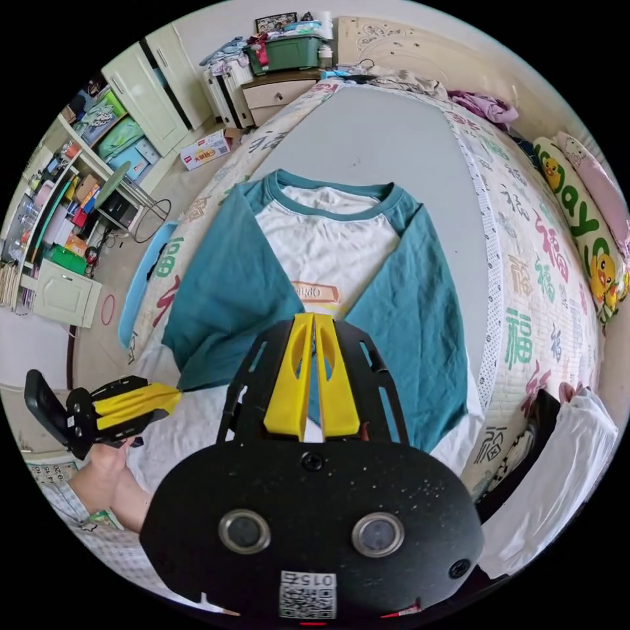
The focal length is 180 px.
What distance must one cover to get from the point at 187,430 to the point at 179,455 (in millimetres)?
62

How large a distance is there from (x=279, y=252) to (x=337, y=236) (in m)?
0.089

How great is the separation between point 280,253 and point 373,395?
0.237 meters

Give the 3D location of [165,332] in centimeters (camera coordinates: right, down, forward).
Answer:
(-24.2, 1.9, 24.1)

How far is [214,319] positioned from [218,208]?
9.82 inches

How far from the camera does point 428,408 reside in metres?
0.198

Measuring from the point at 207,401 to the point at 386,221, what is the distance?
380 millimetres

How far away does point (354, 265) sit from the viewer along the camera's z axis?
0.801ft

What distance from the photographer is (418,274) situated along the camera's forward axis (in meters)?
0.230

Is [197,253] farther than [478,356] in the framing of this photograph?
Yes

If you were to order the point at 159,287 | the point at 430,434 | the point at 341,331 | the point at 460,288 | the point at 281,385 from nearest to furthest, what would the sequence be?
the point at 281,385 < the point at 341,331 < the point at 430,434 < the point at 460,288 < the point at 159,287

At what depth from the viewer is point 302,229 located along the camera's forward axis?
0.258 meters

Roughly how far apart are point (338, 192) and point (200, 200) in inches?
13.09

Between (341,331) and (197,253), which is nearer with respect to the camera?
(341,331)

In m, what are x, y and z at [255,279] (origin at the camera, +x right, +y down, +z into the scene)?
(-0.084, -0.058, 0.249)

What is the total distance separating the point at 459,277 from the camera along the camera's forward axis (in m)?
0.237

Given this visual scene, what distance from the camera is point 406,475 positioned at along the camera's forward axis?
3.9cm

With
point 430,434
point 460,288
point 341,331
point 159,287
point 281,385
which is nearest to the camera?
point 281,385

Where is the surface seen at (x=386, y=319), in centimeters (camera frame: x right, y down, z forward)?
(9.1, -0.1, 22.4)

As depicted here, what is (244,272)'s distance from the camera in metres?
0.253

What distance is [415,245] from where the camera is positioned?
0.237 metres

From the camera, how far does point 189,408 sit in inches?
8.76
